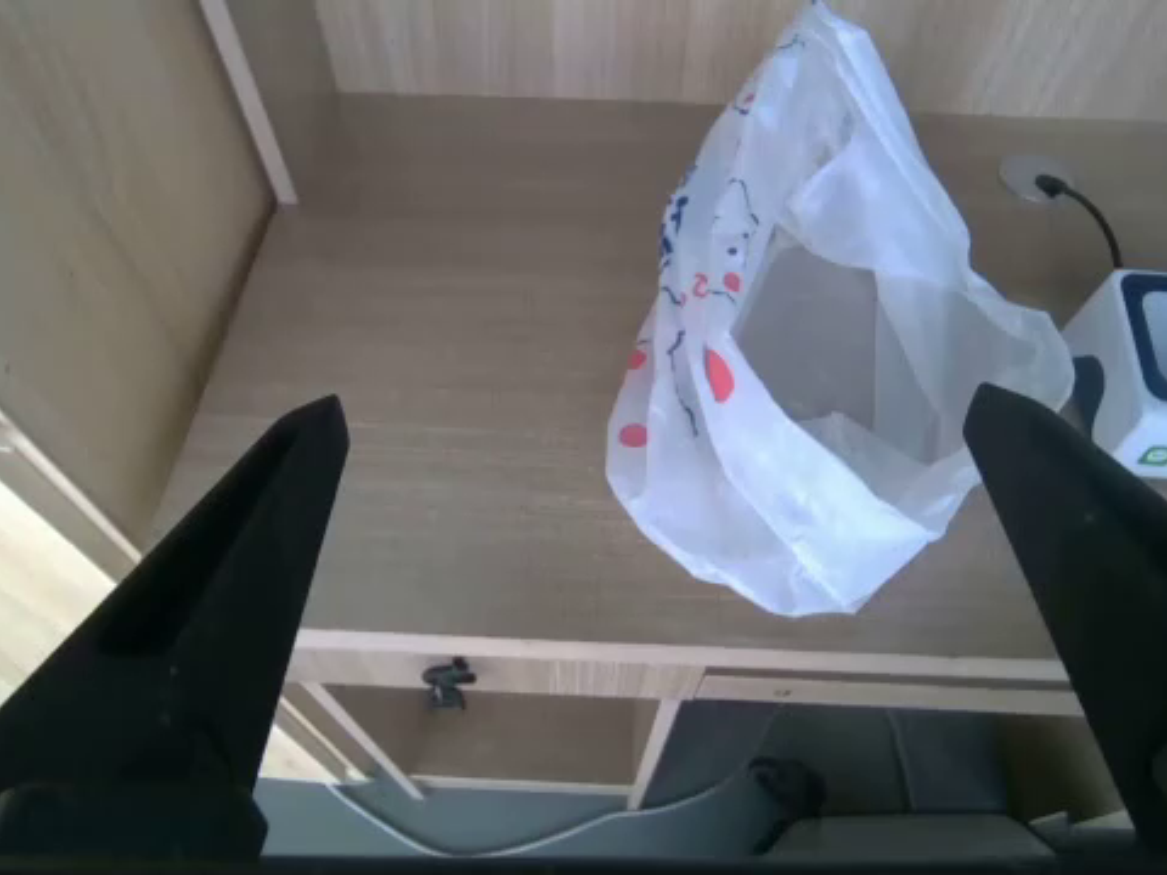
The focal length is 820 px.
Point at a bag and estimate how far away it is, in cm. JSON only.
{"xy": [830, 329], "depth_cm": 52.3}
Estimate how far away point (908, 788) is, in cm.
102.9
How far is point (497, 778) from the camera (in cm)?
93.6
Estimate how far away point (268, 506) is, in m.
0.101
